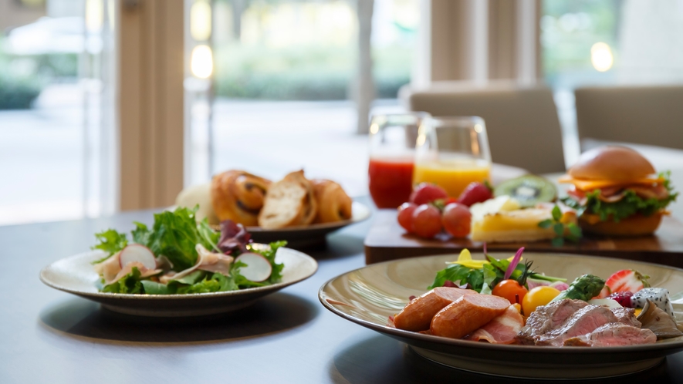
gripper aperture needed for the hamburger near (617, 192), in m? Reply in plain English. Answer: The breadth of the hamburger near (617, 192) is about 0.099 m.
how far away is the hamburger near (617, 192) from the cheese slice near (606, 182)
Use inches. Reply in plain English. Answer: The direct distance between the cheese slice near (606, 182) and the hamburger near (617, 192) works out to 0.5 in.
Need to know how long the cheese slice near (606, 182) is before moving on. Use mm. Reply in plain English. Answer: The span of the cheese slice near (606, 182) along its longest direction is 97 mm.
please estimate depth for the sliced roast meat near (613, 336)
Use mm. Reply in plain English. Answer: The estimated depth of the sliced roast meat near (613, 336) from the camera is 661 mm.
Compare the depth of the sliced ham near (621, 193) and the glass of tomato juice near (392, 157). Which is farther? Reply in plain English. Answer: Of the two, the sliced ham near (621, 193) and the glass of tomato juice near (392, 157), the farther is the glass of tomato juice.
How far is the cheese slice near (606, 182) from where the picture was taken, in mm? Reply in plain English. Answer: Measured from the camera, the cheese slice near (606, 182) is 1008 mm away.
